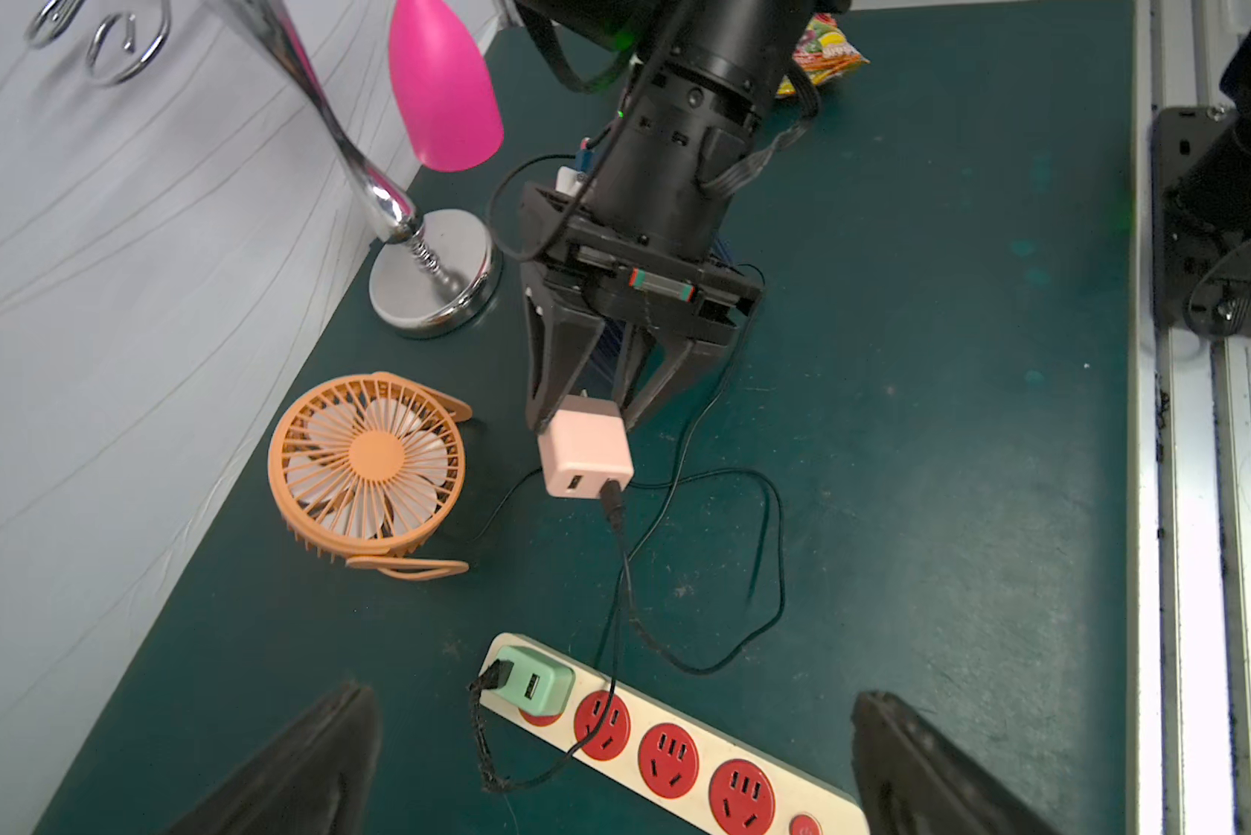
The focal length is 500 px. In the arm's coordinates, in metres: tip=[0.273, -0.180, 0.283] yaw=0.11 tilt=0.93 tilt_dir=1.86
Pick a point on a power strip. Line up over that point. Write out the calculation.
Power strip: pixel (754, 802)
Where the gripper would land: (711, 695)
Offset right in the image ≈ 0.022 m
Offset up in the image ≈ -0.050 m
Image right, in the arm's axes = (cos(yaw), sin(yaw)) = (cos(0.11), sin(0.11)) = (0.994, 0.110)
Image up, in the arm's axes = (-sin(yaw), cos(yaw)) = (-0.110, 0.994)
Move = offset right · image right + offset up · image up = 0.022 · (0.994, 0.110) + (-0.050) · (-0.110, 0.994) = (0.027, -0.047) m
Target = tip + move = (0.273, -0.180) + (0.027, -0.047) = (0.300, -0.227) m
Length of the move = √(0.027² + (-0.047)²) = 0.054 m
Lined up before the move (within 0.02 m)? 0.054 ≥ 0.02, so no
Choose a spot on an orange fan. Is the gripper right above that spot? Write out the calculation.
Orange fan: pixel (367, 448)
Where the gripper would land: (711, 695)
Offset right in the image ≈ -0.223 m
Offset up in the image ≈ 0.148 m
Image right, in the arm's axes = (cos(yaw), sin(yaw)) = (cos(0.11), sin(0.11)) = (0.994, 0.110)
Image up, in the arm's axes = (-sin(yaw), cos(yaw)) = (-0.110, 0.994)
Move = offset right · image right + offset up · image up = -0.223 · (0.994, 0.110) + 0.148 · (-0.110, 0.994) = (-0.238, 0.123) m
Target = tip + move = (0.273, -0.180) + (-0.238, 0.123) = (0.035, -0.057) m
Length of the move = √((-0.238)² + 0.123²) = 0.268 m
Lined up (within 0.02 m)? 0.268 ≥ 0.02, so no
